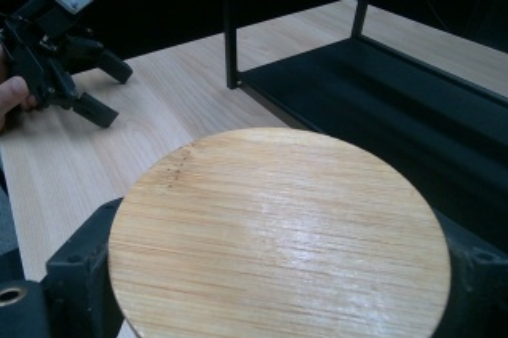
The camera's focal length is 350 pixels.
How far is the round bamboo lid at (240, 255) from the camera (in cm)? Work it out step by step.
Real size ≈ 6.1 cm
Endpoints: (109, 255), (448, 255)
Apparent size = 448 - 109 = 339 px
Distance = focal length × real size / apparent size = 350 × 6.1 / 339 = 6.3 cm
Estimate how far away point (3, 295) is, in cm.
7.0
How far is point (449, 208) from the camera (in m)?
0.251
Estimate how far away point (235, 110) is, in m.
0.380
